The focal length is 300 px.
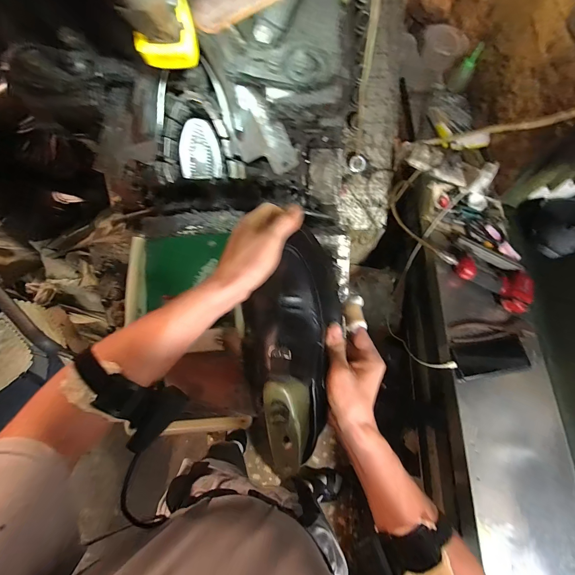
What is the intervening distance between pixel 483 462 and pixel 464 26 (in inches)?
53.78

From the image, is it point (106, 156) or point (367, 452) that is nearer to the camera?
point (367, 452)

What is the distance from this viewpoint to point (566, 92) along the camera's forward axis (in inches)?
26.93

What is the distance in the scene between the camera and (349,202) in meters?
1.029

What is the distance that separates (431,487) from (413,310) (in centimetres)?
70.3

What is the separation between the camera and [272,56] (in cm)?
40.5

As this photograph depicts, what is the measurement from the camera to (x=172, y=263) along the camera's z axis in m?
0.683

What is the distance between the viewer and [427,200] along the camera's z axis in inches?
33.83

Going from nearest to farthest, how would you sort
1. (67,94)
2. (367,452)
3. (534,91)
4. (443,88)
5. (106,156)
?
(367,452) → (67,94) → (106,156) → (534,91) → (443,88)

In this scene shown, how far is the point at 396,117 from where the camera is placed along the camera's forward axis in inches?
37.20

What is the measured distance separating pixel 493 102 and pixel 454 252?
0.492 meters

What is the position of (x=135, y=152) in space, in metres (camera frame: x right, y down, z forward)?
(-0.260, -0.232, 0.521)

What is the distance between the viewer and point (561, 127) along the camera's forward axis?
0.692 m

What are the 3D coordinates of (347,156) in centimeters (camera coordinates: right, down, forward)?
(19.0, -41.7, 96.8)

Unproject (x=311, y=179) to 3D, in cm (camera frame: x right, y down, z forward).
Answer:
(7.4, -32.9, 92.6)

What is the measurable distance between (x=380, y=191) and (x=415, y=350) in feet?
2.544

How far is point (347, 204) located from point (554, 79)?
56.3 centimetres

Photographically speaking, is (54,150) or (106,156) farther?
(54,150)

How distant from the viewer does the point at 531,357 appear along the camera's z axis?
2.371 ft

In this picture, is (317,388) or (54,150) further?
(54,150)

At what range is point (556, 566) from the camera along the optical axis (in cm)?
55.4

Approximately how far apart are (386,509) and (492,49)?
129.1 centimetres

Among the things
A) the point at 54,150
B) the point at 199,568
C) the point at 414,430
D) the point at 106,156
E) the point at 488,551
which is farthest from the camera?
the point at 54,150
